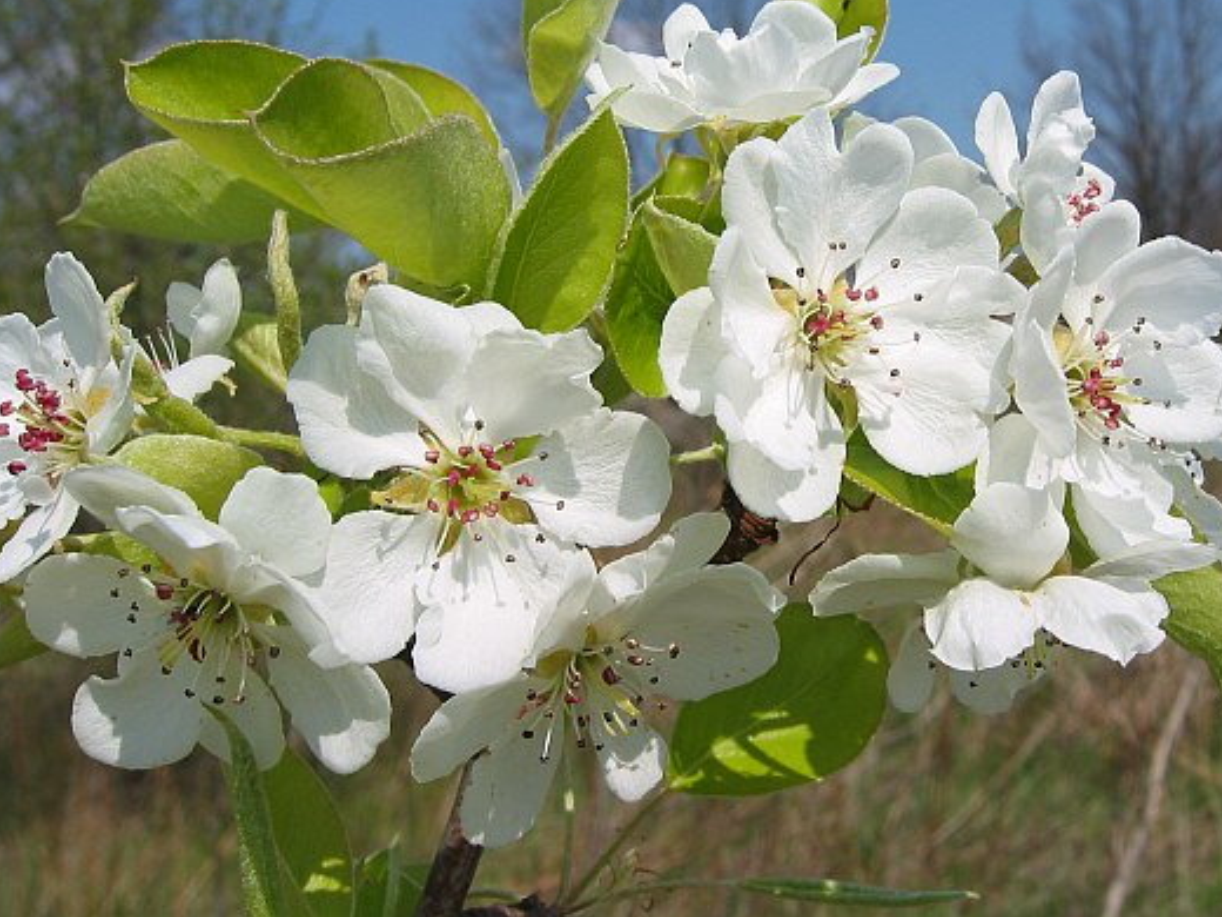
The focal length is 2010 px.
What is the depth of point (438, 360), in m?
0.17
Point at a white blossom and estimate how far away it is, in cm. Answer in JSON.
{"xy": [466, 478], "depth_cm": 17.6}
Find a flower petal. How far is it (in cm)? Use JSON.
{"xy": [374, 581], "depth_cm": 16.8}
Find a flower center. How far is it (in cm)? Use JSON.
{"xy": [595, 692], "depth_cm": 18.8}
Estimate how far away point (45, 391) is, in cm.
19.0
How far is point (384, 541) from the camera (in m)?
0.17
